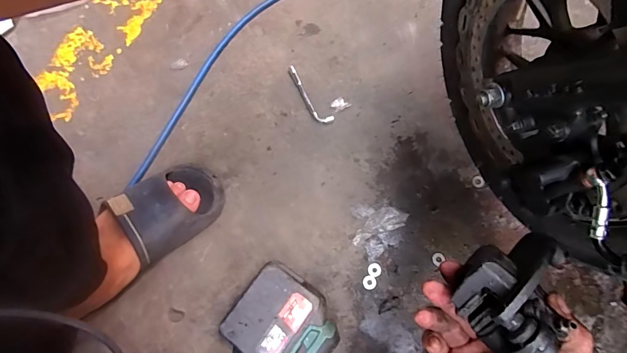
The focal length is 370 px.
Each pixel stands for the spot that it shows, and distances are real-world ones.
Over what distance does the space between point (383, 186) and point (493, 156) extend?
0.17 m

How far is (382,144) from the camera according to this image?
58.4 centimetres

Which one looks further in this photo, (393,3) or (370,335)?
(393,3)

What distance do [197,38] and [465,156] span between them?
0.49 m

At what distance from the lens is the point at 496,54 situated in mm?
428

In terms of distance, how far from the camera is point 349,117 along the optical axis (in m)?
0.60

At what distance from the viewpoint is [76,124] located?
603mm

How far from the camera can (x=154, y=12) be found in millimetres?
658

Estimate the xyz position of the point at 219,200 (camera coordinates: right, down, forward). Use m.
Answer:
(-0.137, 0.035, 0.534)

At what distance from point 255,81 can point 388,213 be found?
1.024 ft

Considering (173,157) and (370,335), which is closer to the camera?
(370,335)

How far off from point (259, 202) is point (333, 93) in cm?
21.9

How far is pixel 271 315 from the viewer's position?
45.1 centimetres

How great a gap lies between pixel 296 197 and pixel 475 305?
348 mm

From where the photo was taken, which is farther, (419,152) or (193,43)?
(193,43)

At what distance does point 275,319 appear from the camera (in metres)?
0.45

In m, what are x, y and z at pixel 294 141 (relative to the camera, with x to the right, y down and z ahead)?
(-0.032, -0.057, 0.592)

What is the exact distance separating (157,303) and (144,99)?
1.079ft

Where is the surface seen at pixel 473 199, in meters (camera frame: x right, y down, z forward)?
(0.242, 0.035, 0.554)

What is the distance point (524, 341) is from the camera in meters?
0.22

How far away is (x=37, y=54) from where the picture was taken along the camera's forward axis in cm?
65.2
